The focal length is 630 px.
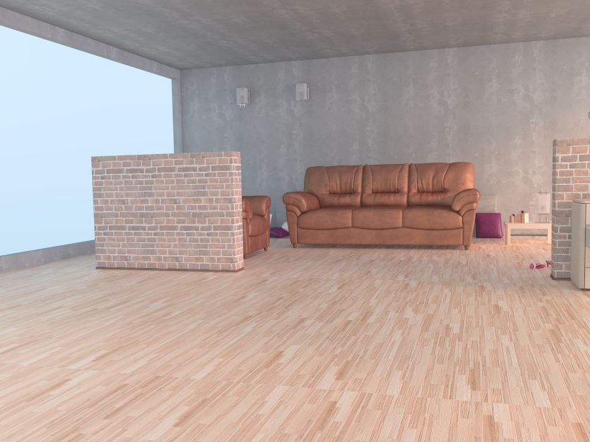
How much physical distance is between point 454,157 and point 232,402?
681 cm

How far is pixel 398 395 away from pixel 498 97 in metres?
6.75

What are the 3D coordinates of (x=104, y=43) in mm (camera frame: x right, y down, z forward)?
(-2270, -2120, 7490)

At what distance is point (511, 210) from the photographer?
8.36 meters

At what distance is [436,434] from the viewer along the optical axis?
198cm

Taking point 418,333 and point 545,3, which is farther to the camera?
point 545,3

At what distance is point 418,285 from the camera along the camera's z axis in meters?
4.70

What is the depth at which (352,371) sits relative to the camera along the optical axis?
8.67ft

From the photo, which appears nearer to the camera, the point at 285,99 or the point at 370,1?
the point at 370,1

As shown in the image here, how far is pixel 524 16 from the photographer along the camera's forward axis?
686 cm

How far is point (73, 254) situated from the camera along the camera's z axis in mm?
6902

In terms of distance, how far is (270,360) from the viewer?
281 cm

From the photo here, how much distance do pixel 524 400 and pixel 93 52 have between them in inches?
256

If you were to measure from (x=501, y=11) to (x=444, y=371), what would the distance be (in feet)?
16.6

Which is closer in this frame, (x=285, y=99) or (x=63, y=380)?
(x=63, y=380)

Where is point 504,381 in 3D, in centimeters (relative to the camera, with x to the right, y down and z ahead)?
(82, 63, 249)

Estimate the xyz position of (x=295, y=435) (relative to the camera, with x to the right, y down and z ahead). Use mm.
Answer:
(0, 676, 1984)

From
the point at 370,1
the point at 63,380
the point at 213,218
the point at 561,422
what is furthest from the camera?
the point at 370,1

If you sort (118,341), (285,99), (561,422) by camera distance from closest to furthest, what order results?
1. (561,422)
2. (118,341)
3. (285,99)

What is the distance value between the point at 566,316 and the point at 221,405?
223 cm

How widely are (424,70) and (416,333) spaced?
19.6ft

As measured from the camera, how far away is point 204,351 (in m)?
2.98

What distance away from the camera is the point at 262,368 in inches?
106
